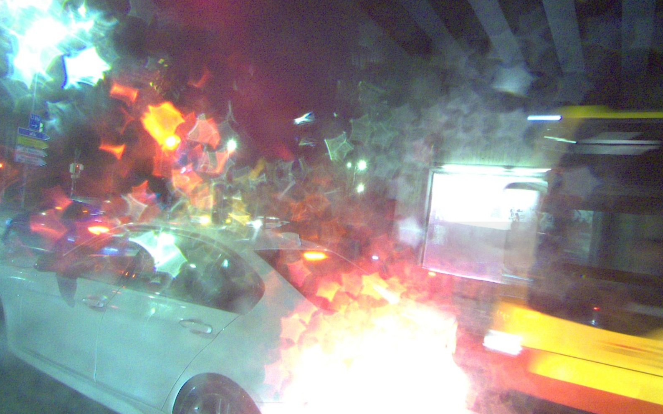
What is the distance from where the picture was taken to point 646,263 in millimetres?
3597

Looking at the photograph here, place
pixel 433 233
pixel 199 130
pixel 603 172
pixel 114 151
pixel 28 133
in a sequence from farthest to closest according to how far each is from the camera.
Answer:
pixel 199 130
pixel 114 151
pixel 28 133
pixel 433 233
pixel 603 172

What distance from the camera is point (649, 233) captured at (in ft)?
11.8

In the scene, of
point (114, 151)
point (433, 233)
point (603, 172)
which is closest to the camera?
point (603, 172)

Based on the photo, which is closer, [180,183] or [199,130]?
[180,183]

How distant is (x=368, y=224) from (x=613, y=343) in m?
12.1

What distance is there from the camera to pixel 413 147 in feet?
37.6

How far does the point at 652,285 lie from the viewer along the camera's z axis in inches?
140

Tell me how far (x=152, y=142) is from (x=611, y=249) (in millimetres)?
62322

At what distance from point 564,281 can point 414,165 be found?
7842 millimetres

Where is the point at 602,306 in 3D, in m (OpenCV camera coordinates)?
(2.39, 0.85, 3.77)

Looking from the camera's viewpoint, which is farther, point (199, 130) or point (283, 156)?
point (199, 130)

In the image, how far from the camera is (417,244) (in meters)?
9.00

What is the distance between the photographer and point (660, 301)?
11.7 feet

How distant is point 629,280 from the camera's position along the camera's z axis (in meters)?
3.58

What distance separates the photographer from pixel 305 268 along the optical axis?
2832 mm

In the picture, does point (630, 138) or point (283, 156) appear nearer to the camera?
point (630, 138)

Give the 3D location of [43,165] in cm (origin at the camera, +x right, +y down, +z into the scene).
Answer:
(-1757, -247, 2419)

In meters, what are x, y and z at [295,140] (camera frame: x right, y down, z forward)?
(-2.63, -4.59, 29.67)

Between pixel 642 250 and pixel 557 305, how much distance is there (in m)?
0.79

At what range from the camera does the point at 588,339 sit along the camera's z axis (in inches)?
144

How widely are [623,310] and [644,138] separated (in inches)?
55.9

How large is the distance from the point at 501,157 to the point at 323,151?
28665 millimetres
